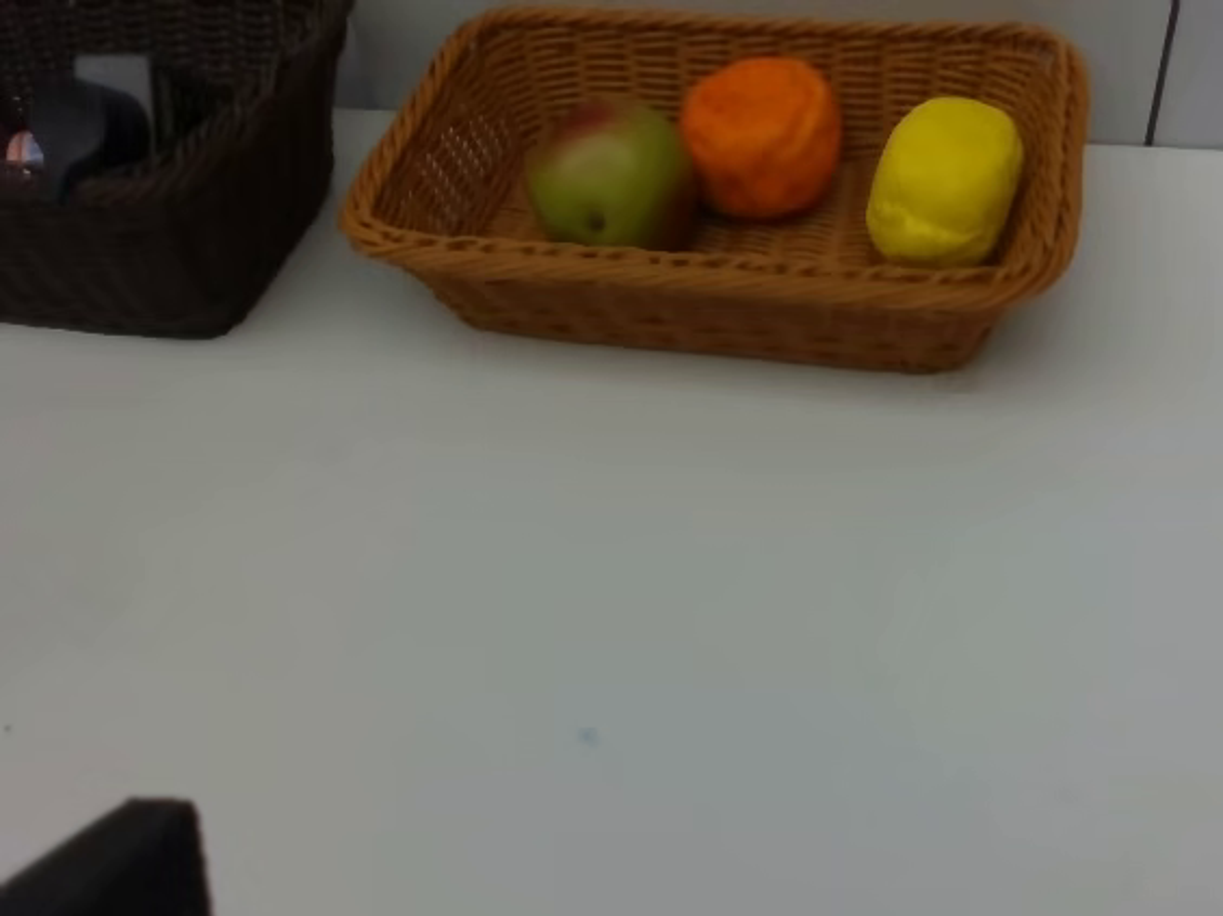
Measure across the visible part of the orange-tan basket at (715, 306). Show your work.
Actual size ≈ 29.8 cm
Edge pixels: (357, 174), (1082, 203)
Size in the image = √((1082 − 357)² + (203 − 174)²) = 726 px
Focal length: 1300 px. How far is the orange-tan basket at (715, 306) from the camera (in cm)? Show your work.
Distance from the camera = focal length × actual size / size in the image = 1300 × 29.8 / 726 = 53.4 cm
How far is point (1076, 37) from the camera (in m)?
0.62
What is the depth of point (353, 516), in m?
0.52
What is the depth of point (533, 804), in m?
0.43
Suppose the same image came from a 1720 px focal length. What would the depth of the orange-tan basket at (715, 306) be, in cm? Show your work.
Distance from the camera = focal length × actual size / size in the image = 1720 × 29.8 / 726 = 70.6 cm
